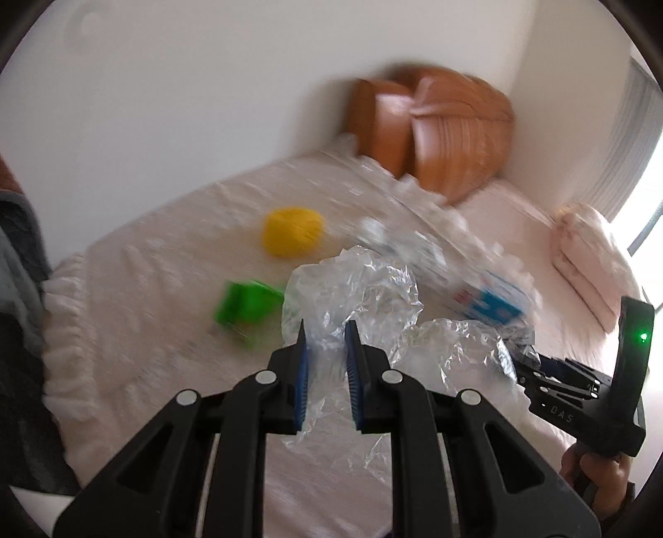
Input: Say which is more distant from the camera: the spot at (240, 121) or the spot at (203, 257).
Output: The spot at (240, 121)
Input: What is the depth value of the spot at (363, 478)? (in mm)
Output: Roughly 191mm
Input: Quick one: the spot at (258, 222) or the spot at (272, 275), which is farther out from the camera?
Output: The spot at (258, 222)
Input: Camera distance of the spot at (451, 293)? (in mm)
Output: Roughly 312mm
